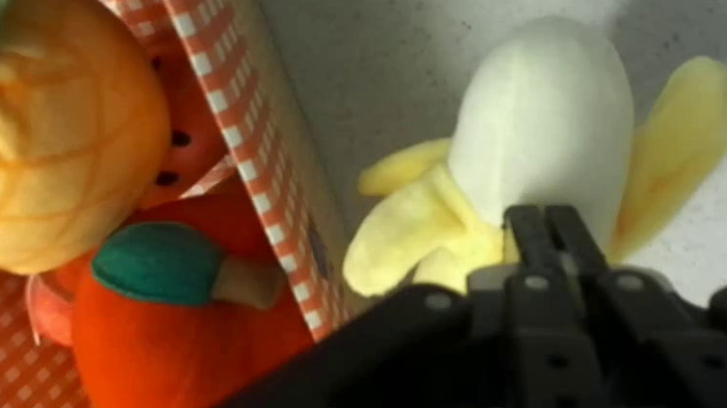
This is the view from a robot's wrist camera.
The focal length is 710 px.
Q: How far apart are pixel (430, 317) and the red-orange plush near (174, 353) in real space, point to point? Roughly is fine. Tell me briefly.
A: Estimated: 13 cm.
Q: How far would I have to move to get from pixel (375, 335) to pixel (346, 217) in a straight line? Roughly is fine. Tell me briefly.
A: Looks like 20 cm.
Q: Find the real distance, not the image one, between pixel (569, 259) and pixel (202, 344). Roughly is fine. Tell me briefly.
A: About 13 cm.
